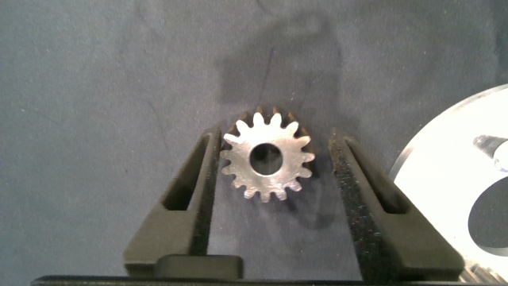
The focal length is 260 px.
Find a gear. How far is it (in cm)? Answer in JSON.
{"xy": [265, 135], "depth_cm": 12.1}
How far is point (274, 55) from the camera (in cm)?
12.5
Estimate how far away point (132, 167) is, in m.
0.146
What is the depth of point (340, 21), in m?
0.119
